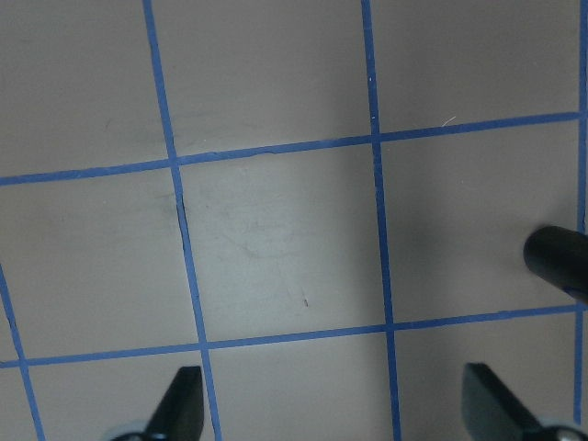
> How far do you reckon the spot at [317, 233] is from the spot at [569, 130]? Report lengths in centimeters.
31.8 centimeters.
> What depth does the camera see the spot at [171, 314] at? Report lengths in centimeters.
54.2 centimeters.
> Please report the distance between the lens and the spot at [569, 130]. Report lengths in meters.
0.495 meters.
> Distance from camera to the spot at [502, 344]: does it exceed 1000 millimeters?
No.
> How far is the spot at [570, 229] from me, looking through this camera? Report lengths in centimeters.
51.8 centimeters.
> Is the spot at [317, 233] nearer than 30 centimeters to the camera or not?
No.
